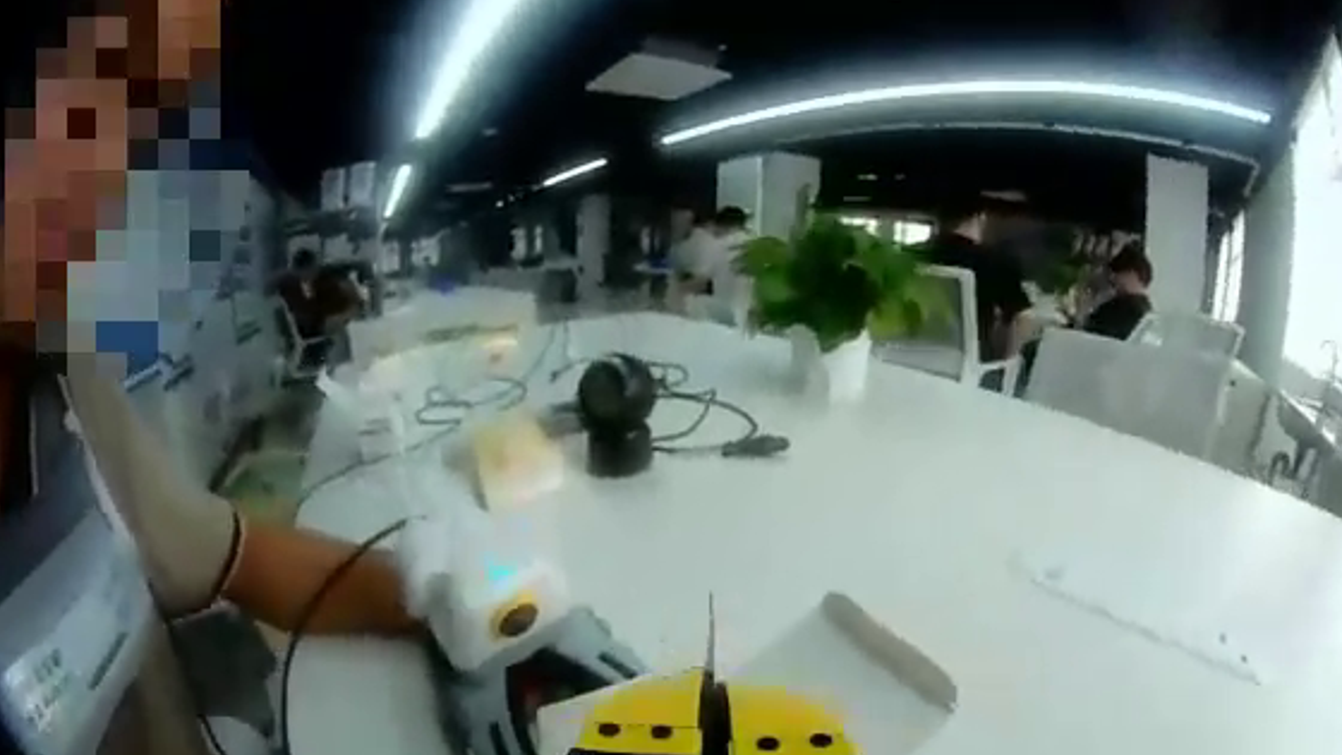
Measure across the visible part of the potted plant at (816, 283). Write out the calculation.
Real size: about 24.1 cm
Opposite edges: (766, 238), (874, 337)
Size in the image = sqrt((874 - 766)^2 + (337 - 238)^2) = 147 px
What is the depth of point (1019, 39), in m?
2.06
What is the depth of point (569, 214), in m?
4.65
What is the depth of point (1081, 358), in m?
0.90
